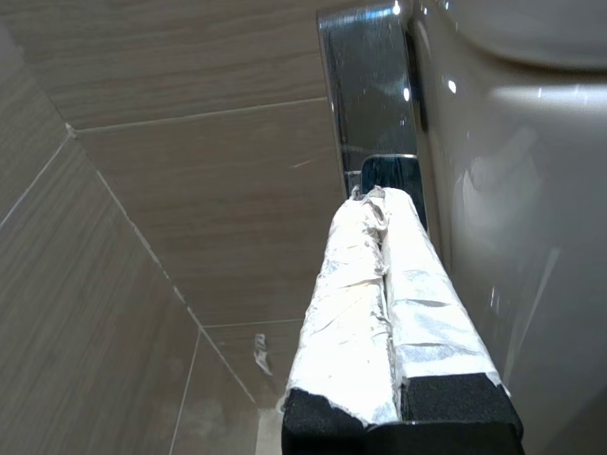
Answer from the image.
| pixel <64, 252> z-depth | 47.8 centimetres |
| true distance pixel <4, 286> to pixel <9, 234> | 5.1 centimetres |
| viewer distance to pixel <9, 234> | 44.5 centimetres |
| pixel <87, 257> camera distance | 48.9 centimetres |
